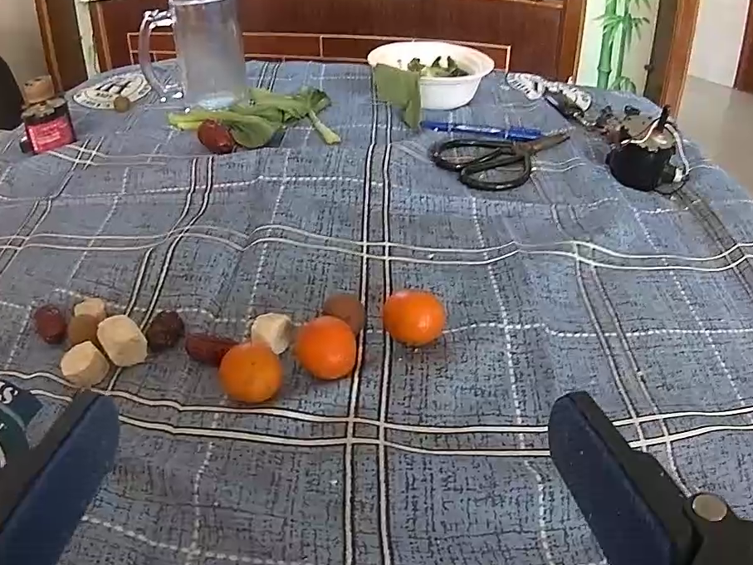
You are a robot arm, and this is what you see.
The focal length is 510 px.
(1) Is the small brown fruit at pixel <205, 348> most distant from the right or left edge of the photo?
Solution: right
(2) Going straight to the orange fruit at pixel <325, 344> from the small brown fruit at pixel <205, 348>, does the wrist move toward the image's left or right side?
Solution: right
